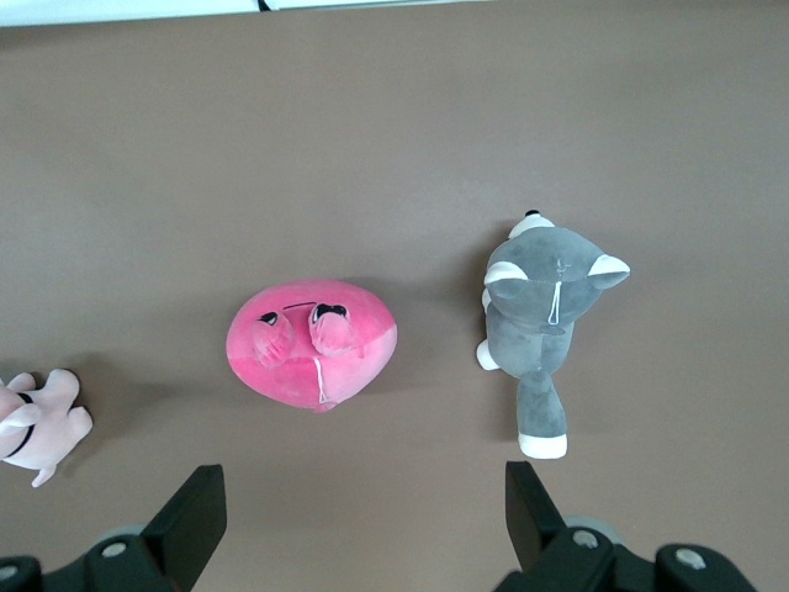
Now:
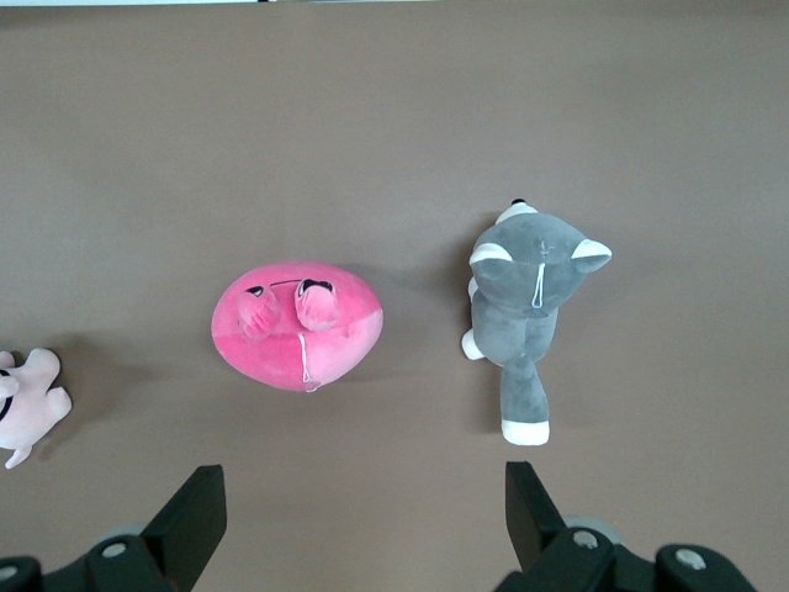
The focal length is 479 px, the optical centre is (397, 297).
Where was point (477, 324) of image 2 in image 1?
[492, 337]
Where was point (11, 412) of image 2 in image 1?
[34, 436]
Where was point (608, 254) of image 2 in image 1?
[626, 271]
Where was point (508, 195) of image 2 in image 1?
[521, 202]
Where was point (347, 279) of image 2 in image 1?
[360, 297]
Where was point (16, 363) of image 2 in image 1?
[37, 384]
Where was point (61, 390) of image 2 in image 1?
[81, 409]
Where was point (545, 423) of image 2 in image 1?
[563, 436]
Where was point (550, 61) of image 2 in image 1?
[562, 61]
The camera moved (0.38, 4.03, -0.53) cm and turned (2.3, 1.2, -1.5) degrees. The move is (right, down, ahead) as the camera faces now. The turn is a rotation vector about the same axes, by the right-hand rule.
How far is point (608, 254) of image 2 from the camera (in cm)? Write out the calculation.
Same point in image 1: (626, 271)
Lens distortion: small
Corrected for the turn = (626, 271) rotated by (-2.3, -1.2, 1.5) degrees = (614, 296)
Parallax in y = 296 - 254 = 42 px
Pixels from centre = 296 - 297 = -1 px
Depth = (focal length * move down - pixels from centre * move ahead) / parallax = (479 * 4.03 - (-1) * (-0.53)) / 42 = (1930.37 - 0.53) / 42 = 1929.84 / 42 = 45.9 cm
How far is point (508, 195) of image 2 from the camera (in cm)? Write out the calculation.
Same point in image 1: (521, 202)
Lens distortion: small
Corrected for the turn = (521, 202) rotated by (-2.3, -1.2, 1.5) degrees = (512, 225)
Parallax in y = 225 - 195 = 30 px
Pixels from centre = 225 - 297 = -72 px
Depth = (focal length * move down - pixels from centre * move ahead) / parallax = (479 * 4.03 - (-72) * (-0.53)) / 30 = (1930.37 - 38.16) / 30 = 1892.21 / 30 = 63.1 cm
